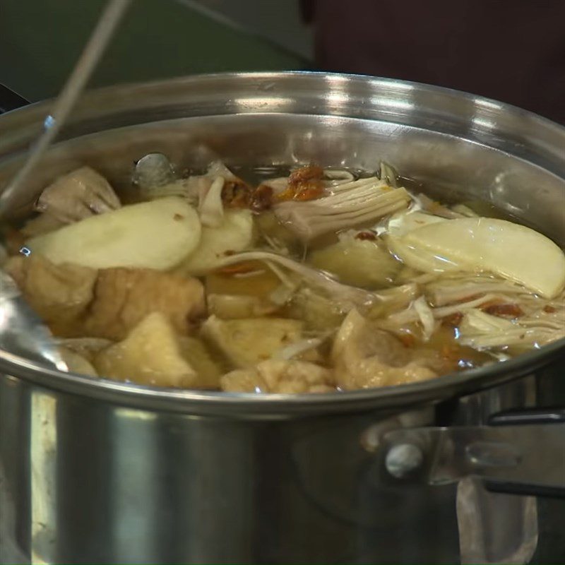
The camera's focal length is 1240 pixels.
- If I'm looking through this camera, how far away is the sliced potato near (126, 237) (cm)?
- 51.5 cm
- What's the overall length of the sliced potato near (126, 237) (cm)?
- 7.1 cm
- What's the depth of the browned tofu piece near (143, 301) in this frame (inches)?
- 18.8 in
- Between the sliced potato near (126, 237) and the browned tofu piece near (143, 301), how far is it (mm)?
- 47 mm
